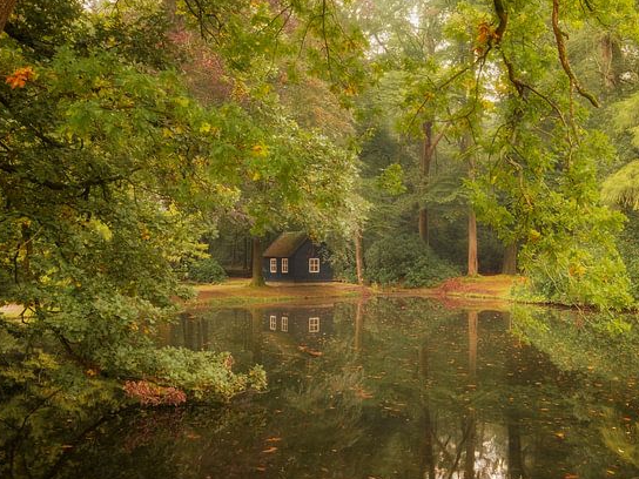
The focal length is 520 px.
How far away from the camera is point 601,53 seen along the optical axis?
23408 millimetres

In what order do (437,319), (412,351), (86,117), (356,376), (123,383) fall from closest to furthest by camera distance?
(86,117) → (123,383) → (356,376) → (412,351) → (437,319)

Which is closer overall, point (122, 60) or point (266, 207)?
point (266, 207)

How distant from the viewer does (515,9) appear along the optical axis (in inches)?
178

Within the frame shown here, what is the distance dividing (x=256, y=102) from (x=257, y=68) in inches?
208

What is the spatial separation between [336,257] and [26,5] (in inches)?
1229

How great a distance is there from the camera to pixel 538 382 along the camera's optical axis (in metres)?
10.7

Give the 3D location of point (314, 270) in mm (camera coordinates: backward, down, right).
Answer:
(-38277, 2308, -353)

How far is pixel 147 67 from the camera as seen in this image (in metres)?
7.44

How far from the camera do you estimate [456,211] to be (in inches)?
1300

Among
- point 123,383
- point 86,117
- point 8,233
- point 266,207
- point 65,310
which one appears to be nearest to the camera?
point 86,117

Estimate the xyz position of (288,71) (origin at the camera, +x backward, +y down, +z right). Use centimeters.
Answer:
(-546, -177, -32)

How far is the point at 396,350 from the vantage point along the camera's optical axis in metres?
14.2

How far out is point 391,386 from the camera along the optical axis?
1053 centimetres

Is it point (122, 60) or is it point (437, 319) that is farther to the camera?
point (437, 319)

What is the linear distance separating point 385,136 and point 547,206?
31.3m

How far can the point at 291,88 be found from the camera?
73.5 ft

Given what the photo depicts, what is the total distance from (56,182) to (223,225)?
82.8 ft

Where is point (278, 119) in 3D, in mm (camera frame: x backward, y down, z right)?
(-8794, -2039, -678)

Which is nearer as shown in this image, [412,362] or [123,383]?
[123,383]

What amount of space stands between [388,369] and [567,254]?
847 cm

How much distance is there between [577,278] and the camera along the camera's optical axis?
4.05 m

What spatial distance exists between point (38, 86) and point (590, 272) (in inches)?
215
